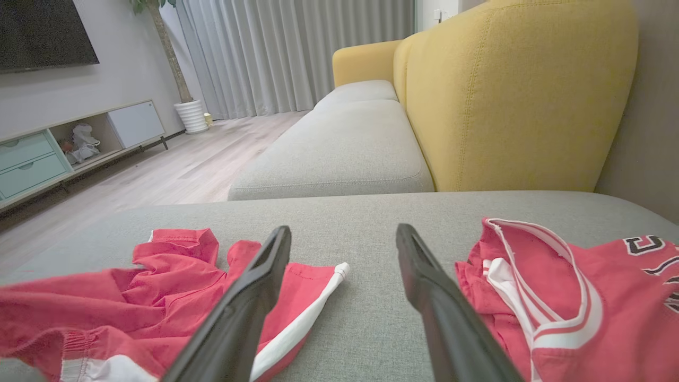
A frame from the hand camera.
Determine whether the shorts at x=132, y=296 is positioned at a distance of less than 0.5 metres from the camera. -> Yes
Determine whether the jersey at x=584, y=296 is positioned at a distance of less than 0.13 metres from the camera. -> No
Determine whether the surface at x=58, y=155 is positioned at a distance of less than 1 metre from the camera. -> No
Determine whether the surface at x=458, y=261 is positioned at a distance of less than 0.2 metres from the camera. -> No
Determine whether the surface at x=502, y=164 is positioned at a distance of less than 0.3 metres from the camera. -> No
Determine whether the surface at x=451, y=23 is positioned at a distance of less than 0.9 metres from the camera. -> Yes
